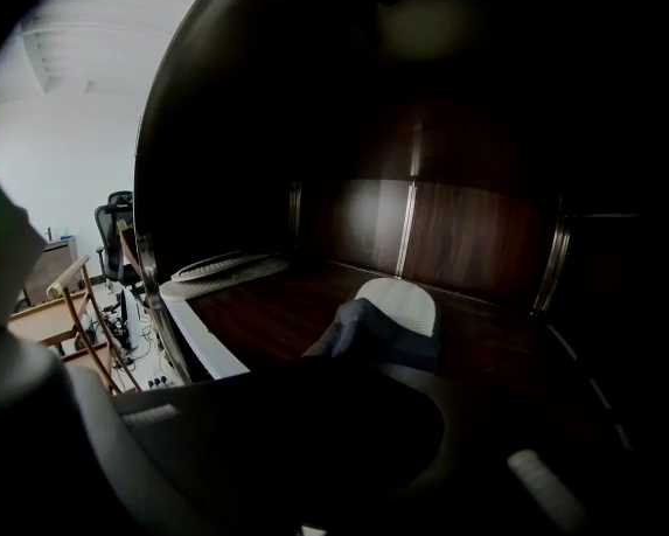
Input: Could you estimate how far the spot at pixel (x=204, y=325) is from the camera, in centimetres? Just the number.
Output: 17.7
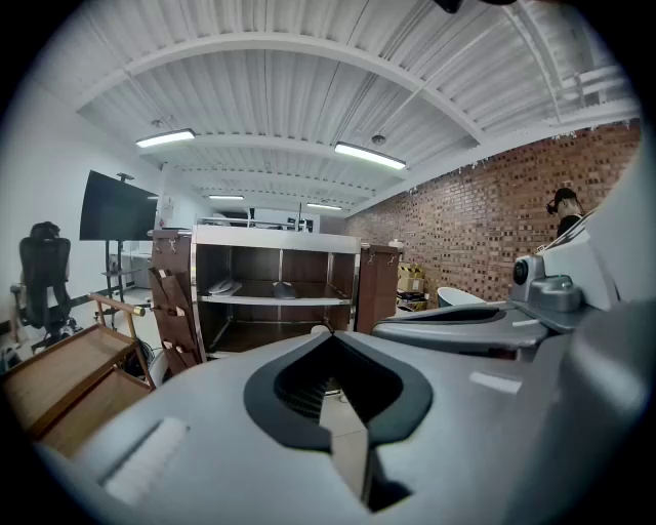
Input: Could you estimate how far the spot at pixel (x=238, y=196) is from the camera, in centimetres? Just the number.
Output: 410.2
